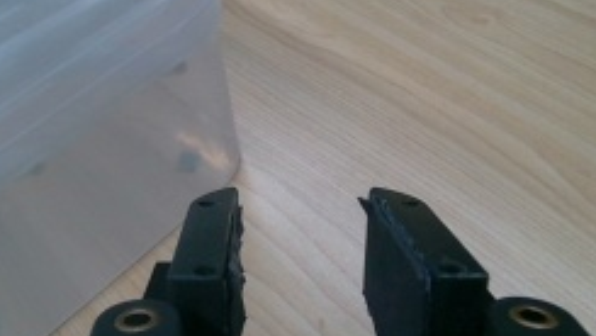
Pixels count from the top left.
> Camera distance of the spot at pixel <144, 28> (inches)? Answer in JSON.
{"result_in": 6.4}
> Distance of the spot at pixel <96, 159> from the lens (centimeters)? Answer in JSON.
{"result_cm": 17.9}
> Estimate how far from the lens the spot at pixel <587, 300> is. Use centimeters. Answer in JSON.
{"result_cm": 21.6}
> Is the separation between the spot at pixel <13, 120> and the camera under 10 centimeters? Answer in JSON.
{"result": false}
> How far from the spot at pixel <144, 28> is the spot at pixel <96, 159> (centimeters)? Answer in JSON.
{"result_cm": 4.9}
